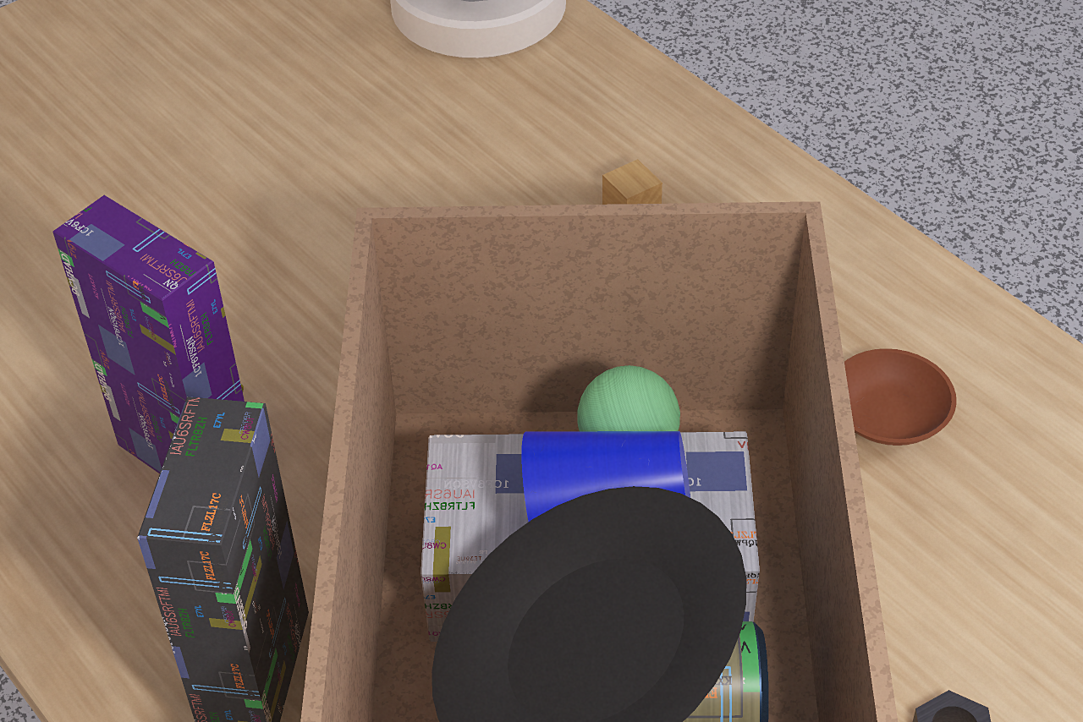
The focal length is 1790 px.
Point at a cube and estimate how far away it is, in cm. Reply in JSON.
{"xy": [631, 185], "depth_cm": 122.3}
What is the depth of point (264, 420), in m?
0.89
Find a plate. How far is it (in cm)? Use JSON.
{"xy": [595, 615], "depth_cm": 86.7}
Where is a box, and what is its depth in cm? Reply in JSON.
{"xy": [146, 323], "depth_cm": 97.2}
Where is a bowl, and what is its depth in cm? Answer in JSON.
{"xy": [898, 396], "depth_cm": 112.2}
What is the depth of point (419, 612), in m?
1.02
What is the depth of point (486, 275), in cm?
103.3
